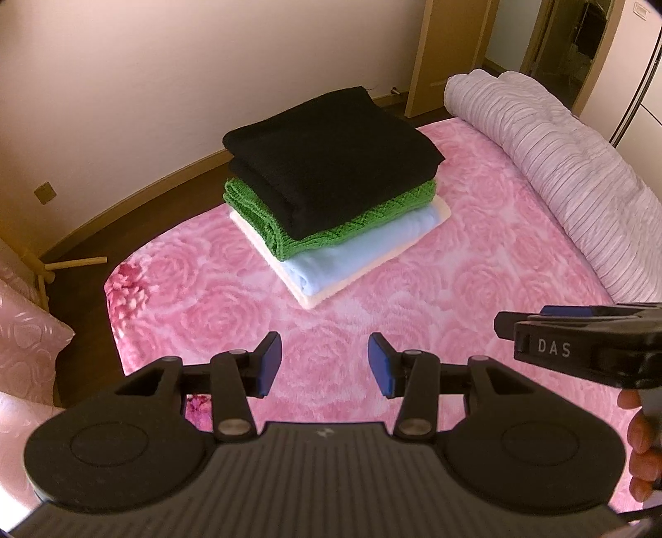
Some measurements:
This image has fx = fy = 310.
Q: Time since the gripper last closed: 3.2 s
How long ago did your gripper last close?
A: 3.2 seconds ago
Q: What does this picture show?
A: It shows a neat pile of folded cloths on a pink floral bed, seen from above a black gripper.
Q: Which sits further from the lens, the pink rose-patterned bed cover @ (476, 290) or the spot at pixel (505, 41)?
A: spot at pixel (505, 41)
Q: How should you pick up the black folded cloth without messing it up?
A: Grip the folded layers together and lift slowly, keeping the cloth level so it doesn't unfold.
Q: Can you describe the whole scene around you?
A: A stack of folded fabrics in black, green, light blue and cream sits on a bed with a pink rose-patterned cover. A rolled or bunched pale striped quilt lies along the right side of the bed, and a plain wall and an open door are behind it. A black gripper is in the foreground, and a hand holding another device marked DAS is at the right edge.
